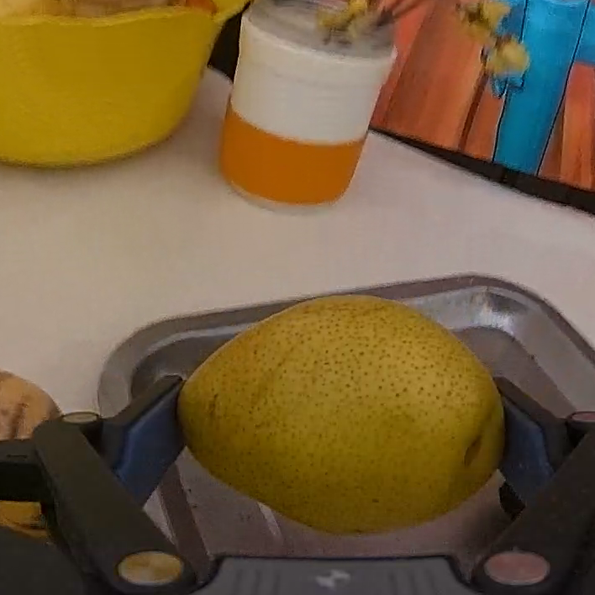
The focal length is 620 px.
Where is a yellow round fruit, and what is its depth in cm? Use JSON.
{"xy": [350, 414], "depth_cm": 11.2}
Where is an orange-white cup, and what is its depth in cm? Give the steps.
Location: (302, 95)
Edges: (235, 79), (369, 124)
Size in the image = √((369 - 235)² + (124 - 79)²) = 141 px
Actual size ≈ 7.3 cm
Distance = focal length · actual size / size in the image = 620 · 7.3 / 141 = 32.1 cm
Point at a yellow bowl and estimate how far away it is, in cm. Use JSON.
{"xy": [32, 92], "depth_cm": 25.0}
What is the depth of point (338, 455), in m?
0.111
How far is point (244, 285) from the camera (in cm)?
27.4
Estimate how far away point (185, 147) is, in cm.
36.1
